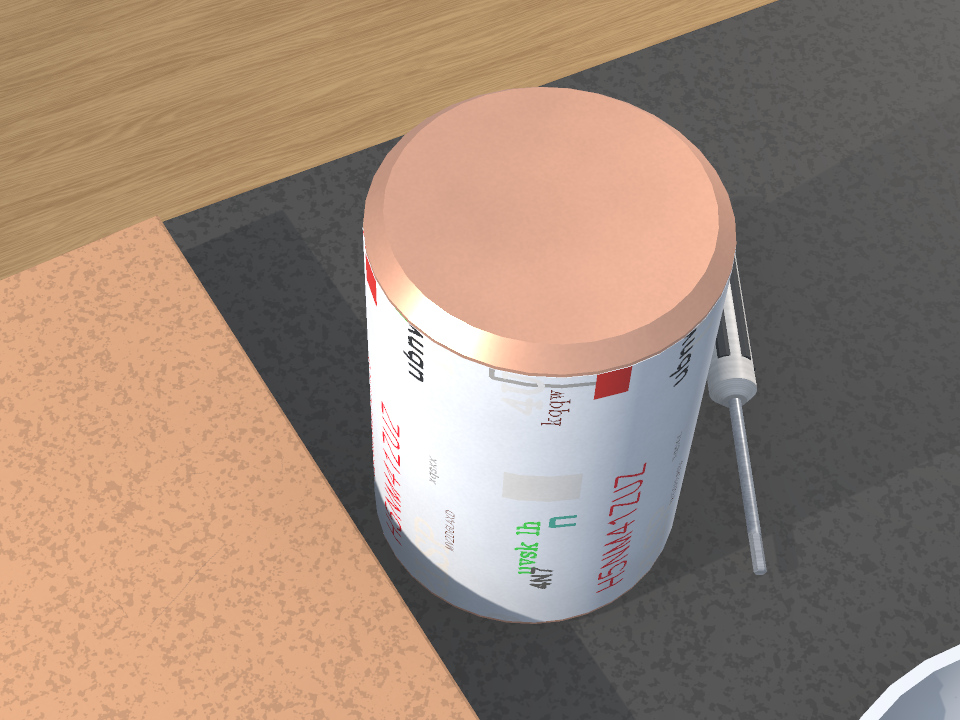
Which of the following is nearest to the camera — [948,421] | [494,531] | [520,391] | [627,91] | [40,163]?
[520,391]

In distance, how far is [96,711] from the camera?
0.36 meters

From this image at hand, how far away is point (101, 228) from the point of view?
1637 millimetres

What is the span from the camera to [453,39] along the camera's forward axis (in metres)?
1.80

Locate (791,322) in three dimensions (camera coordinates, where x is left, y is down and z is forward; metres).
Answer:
(-0.084, -0.010, 0.461)

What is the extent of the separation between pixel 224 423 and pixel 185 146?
1.34 meters

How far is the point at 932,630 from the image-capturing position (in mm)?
409

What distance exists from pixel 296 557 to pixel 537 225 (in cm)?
9.9

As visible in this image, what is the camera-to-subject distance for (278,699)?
36.2cm

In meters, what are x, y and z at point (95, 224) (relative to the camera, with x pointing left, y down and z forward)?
(0.366, -0.129, 1.639)

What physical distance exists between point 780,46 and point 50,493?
262 mm

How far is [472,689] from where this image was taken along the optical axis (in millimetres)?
397

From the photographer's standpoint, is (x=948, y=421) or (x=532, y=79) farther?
(x=532, y=79)

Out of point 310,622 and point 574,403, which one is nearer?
point 574,403

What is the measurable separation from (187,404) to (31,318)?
0.154 ft

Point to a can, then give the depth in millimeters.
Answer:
[539, 345], 319 millimeters

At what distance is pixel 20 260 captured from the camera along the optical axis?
5.288 feet

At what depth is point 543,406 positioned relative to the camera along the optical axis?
329mm
